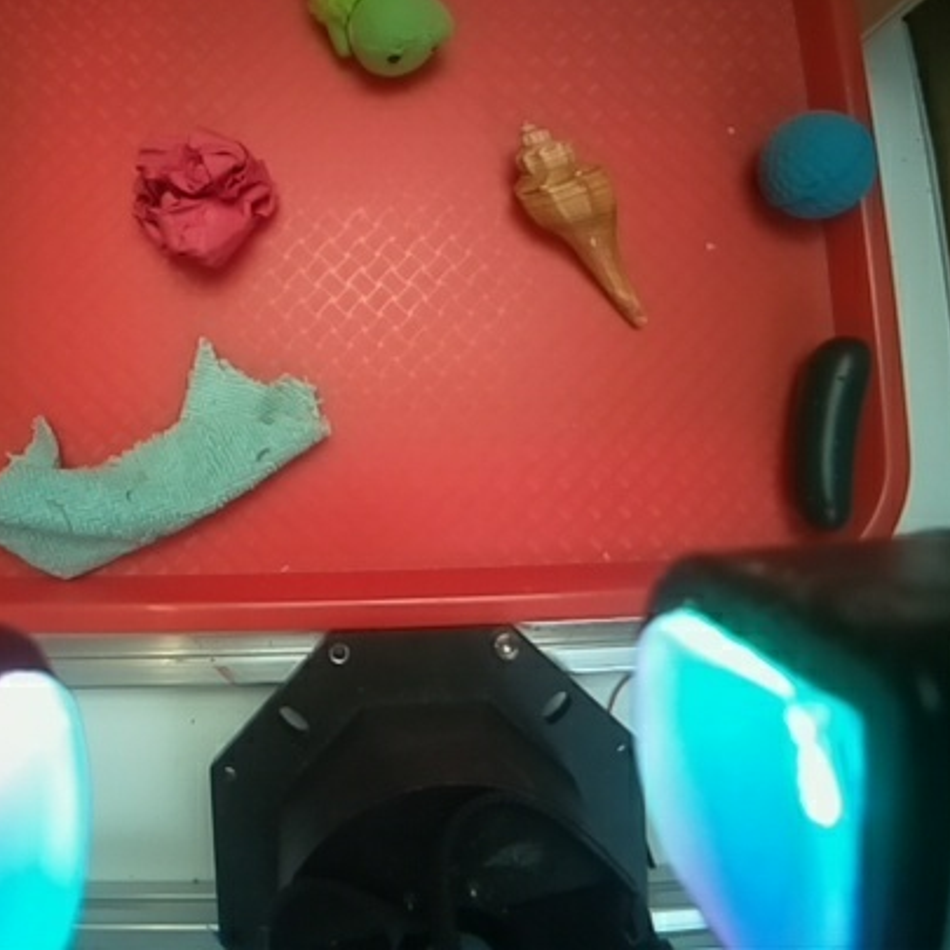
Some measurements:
Gust hitting the ball on its centre-facing side: would it move left or right in the photo? Format: JSON -> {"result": "right"}
For a person standing where the camera is and facing the same way, which hand, right or left, is farther from the ball? Format: JSON -> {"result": "left"}
